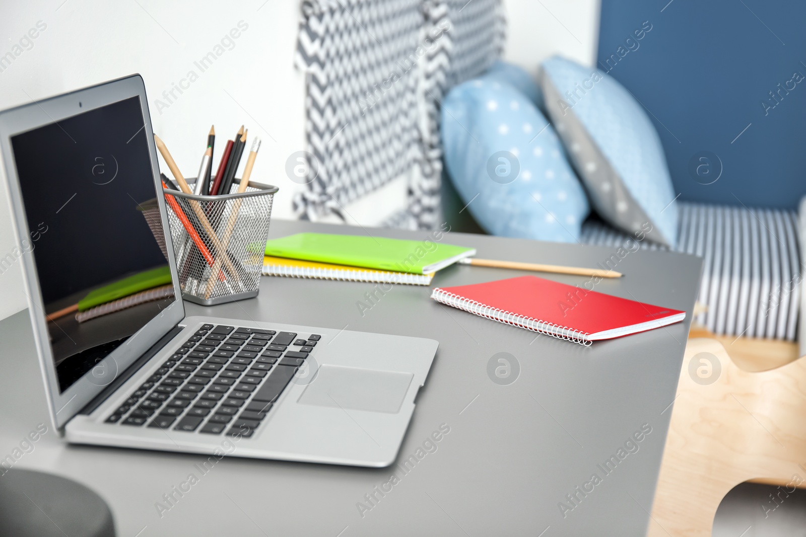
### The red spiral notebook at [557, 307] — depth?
881 mm

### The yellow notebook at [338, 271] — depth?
961 mm

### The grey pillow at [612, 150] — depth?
1649 mm

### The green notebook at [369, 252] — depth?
991 mm

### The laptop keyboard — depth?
740 mm

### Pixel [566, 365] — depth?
796 mm

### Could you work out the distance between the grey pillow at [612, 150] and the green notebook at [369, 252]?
774 mm

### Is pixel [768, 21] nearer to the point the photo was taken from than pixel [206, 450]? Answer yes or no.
No

